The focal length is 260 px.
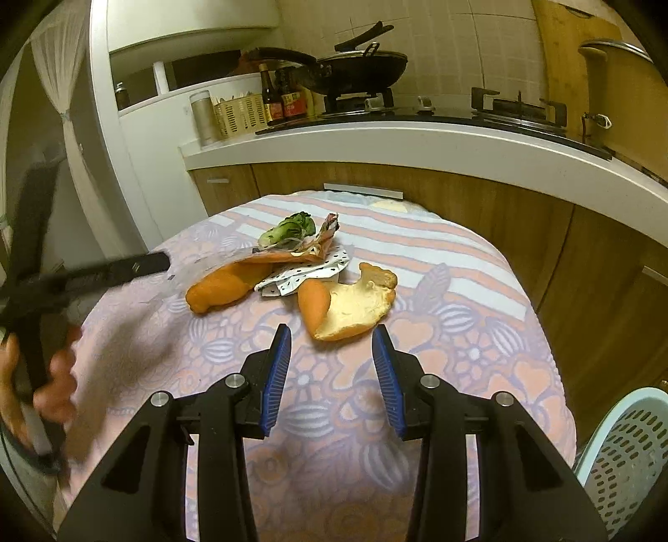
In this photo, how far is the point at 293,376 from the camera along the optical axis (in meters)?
0.168

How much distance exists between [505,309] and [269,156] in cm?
45.9

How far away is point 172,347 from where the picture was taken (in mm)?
204

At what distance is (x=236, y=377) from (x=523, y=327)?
19.4 centimetres

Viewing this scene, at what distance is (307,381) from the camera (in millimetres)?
163

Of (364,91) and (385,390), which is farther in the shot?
(364,91)

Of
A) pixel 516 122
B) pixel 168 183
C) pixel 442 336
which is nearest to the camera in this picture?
pixel 442 336

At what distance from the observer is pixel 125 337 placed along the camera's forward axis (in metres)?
0.221

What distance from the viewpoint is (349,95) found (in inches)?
22.00

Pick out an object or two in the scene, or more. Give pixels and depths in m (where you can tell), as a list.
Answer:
- wok [358,66]: 0.440 m
- printed packet [325,233]: 0.225 m
- spotted white wrapper [309,271]: 0.207 m
- pale blue perforated basket [626,450]
- white kitchen counter [417,141]: 0.269 m
- green vegetable scrap [288,229]: 0.261 m

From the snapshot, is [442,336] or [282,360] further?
[442,336]

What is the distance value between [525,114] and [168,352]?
2.185 ft

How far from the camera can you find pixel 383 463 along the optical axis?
109 mm

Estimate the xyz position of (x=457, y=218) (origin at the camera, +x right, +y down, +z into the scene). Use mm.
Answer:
(164, -70, 309)

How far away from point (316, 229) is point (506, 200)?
23.8cm

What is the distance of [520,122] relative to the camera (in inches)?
12.10

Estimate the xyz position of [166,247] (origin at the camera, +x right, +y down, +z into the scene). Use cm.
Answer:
(-28.9, -4.1, 37.7)

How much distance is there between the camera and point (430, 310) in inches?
7.21
